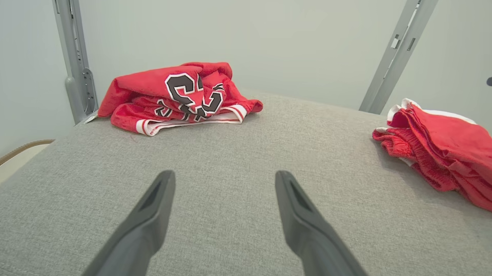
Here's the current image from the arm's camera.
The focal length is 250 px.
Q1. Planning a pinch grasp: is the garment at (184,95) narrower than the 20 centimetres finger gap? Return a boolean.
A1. true

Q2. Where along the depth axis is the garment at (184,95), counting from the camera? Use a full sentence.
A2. In this image, the depth of the garment at (184,95) is roughly 35.1 centimetres.

